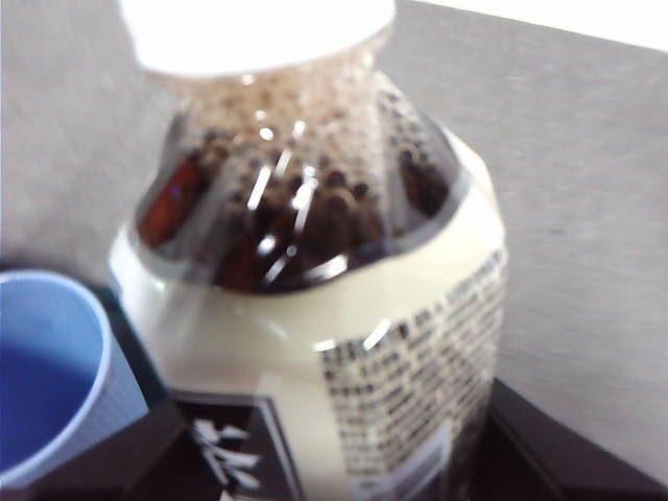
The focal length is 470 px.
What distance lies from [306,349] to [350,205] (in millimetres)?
19

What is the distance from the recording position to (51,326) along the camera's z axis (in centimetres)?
22.0

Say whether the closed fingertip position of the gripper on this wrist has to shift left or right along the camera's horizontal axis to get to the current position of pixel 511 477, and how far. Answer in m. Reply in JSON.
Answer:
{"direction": "right", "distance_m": 0.027}

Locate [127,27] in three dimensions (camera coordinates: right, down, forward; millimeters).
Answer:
(-213, -220, 470)

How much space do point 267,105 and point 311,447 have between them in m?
0.045

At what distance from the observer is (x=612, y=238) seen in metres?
0.371

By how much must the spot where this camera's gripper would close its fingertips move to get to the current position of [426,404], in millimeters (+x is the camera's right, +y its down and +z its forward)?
(11, -7, -56)

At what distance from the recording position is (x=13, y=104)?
39.8 cm

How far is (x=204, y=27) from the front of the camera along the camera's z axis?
8.5 centimetres

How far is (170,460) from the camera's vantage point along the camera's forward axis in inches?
3.03

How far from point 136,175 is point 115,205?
3.1 cm

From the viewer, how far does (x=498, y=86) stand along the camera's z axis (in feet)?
1.539

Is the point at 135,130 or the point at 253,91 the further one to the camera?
the point at 135,130

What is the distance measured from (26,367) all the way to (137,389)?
0.198 ft

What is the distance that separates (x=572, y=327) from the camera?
12.83 inches

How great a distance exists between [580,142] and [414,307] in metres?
0.438

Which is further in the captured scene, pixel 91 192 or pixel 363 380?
pixel 91 192

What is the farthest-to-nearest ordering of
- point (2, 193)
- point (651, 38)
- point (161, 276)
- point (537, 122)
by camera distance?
1. point (651, 38)
2. point (537, 122)
3. point (2, 193)
4. point (161, 276)

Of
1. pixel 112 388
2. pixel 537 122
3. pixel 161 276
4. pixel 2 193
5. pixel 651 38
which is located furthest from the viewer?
pixel 651 38

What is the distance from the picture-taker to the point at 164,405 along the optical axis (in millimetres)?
92

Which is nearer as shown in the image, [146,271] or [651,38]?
[146,271]

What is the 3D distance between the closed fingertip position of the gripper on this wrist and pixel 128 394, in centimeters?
12.6

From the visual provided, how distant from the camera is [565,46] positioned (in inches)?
20.25

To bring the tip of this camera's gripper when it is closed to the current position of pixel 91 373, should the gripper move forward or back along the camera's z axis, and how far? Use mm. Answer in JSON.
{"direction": "forward", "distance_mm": 127}

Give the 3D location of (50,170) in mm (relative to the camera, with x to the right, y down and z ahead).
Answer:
(-225, -61, 365)

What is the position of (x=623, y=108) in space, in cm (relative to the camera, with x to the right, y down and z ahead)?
(27.6, -13.8, 46.4)

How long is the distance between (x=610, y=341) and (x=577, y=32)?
373 millimetres
